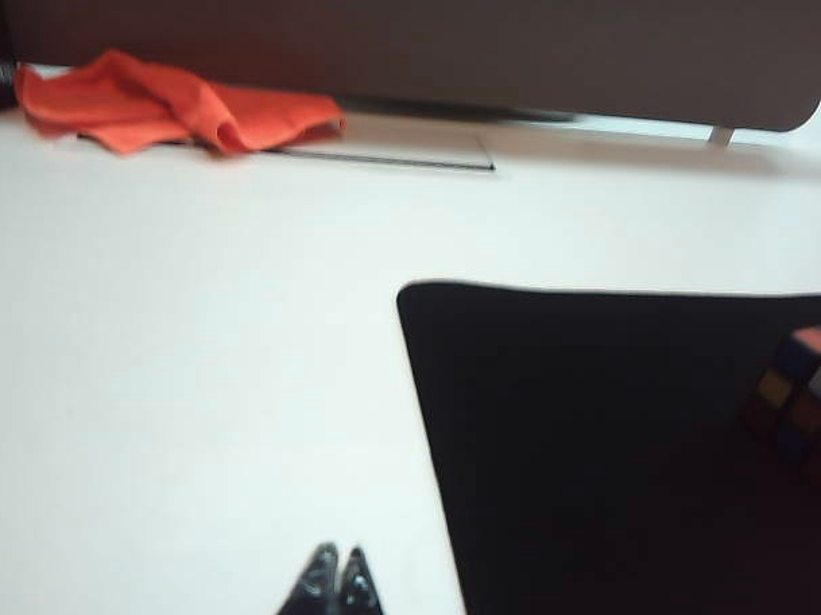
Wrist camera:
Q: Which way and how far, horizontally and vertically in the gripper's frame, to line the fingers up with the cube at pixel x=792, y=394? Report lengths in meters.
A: 0.198 m right and 0.095 m down
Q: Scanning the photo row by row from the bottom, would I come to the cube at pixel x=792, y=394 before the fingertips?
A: no
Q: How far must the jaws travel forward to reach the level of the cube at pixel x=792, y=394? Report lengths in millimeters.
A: 183 mm
